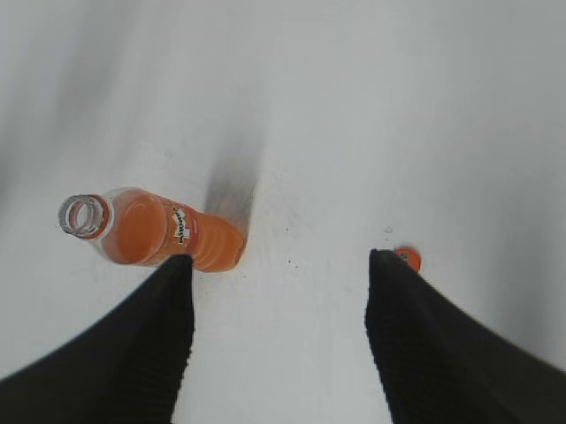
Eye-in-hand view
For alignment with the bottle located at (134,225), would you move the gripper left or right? Left, judging by the image.
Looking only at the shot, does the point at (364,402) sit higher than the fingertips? No.
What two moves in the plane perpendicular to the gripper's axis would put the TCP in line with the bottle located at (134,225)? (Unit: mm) Aligning the claw with the bottle located at (134,225) in the gripper frame takes 103 mm left and 78 mm down.
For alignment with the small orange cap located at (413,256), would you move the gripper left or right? Right, judging by the image.
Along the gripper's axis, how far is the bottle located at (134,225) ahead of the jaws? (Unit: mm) Approximately 183 mm.
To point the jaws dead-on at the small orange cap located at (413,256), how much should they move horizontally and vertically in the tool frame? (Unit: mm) Move the gripper 139 mm right and 165 mm down.
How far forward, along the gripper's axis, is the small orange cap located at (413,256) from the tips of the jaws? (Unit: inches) 10.7 in more.
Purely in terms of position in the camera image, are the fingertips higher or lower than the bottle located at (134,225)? In the camera image, the fingertips appear lower than the bottle located at (134,225).
